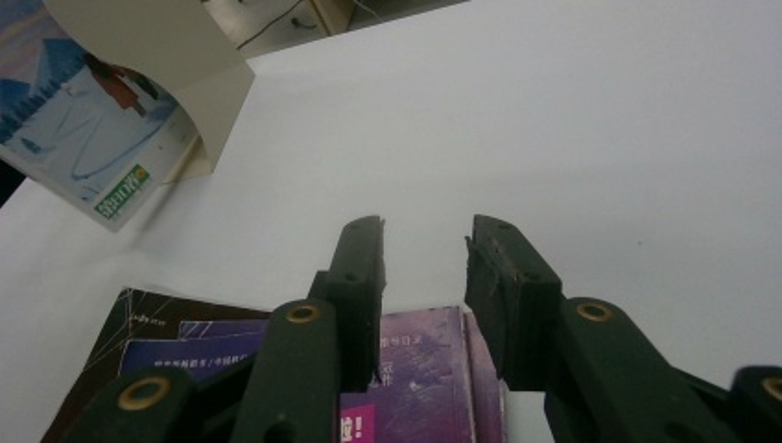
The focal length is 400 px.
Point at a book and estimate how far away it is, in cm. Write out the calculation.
Pixel: (98, 133)
Endpoints: (27, 174), (106, 63)
Size in pixels = √((106 - 27)² + (174 - 63)²) = 136 px
True size ≈ 9.2 cm
Distance from the camera = focal length · true size / size in pixels = 400 · 9.2 / 136 = 27.1 cm
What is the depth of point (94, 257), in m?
0.344
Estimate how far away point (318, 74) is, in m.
0.376
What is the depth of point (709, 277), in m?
0.170
